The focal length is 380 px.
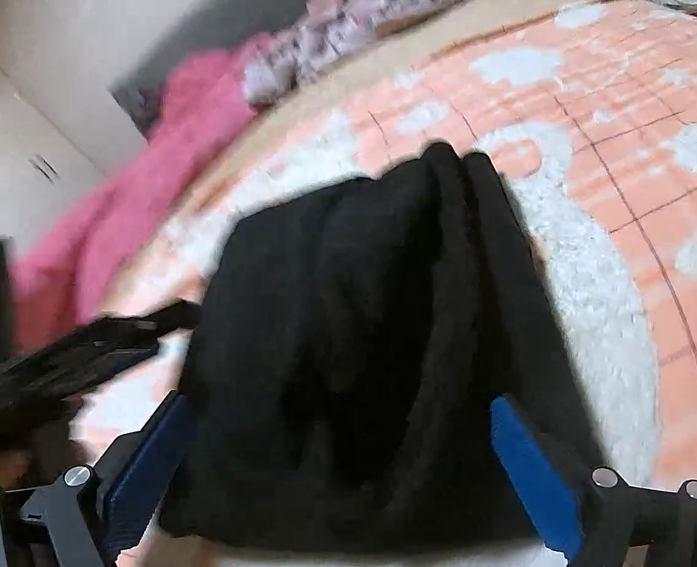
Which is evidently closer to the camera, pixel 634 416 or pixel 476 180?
pixel 634 416

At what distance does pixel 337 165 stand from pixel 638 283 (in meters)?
0.328

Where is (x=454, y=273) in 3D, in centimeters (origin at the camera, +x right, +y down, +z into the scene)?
(4.6, -0.4, 16.1)

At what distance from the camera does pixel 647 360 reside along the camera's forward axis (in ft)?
0.375

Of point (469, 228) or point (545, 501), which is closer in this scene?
point (545, 501)

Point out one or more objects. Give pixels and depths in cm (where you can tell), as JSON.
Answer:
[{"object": "pink quilt", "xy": [148, 216], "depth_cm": 86.1}, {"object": "black garment", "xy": [363, 357], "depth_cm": 15.6}, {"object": "blanket", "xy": [683, 259]}]

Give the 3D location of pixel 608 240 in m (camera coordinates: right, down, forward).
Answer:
(0.132, -0.023, 0.158)

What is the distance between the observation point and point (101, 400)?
41.2 cm

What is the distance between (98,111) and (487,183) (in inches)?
111.77

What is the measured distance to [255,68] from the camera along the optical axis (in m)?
0.864

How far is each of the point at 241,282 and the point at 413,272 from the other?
0.383ft

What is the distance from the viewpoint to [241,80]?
95.5cm

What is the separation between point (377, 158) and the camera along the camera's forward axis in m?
0.361

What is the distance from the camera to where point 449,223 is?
179mm

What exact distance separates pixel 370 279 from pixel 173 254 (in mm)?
486

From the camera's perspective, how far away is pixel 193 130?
0.917 m

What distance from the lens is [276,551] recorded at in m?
0.158

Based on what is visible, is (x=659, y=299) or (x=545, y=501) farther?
(x=659, y=299)
